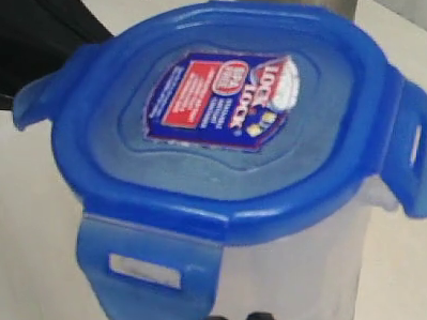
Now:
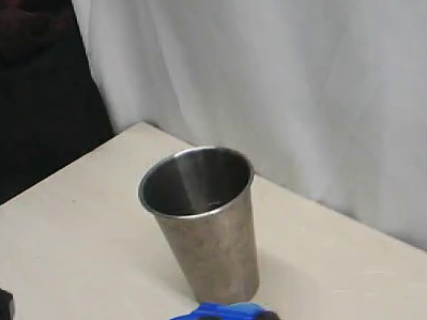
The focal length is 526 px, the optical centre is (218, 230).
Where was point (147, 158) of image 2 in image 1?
out of view
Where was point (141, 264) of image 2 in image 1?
hidden
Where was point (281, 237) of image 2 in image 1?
hidden
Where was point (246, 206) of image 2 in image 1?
out of view
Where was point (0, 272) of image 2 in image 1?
hidden
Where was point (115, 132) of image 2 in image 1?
out of view
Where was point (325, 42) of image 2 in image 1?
out of view
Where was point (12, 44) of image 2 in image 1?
out of view
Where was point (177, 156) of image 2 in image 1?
out of view
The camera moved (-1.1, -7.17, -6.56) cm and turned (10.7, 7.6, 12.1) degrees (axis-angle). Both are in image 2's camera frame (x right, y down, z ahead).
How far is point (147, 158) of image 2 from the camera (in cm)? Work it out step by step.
In image 1: out of view, so can't triangulate
Depth ≈ 67.1 cm
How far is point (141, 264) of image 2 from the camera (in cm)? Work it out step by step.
In image 1: hidden, so can't triangulate
Depth ≈ 52.9 cm
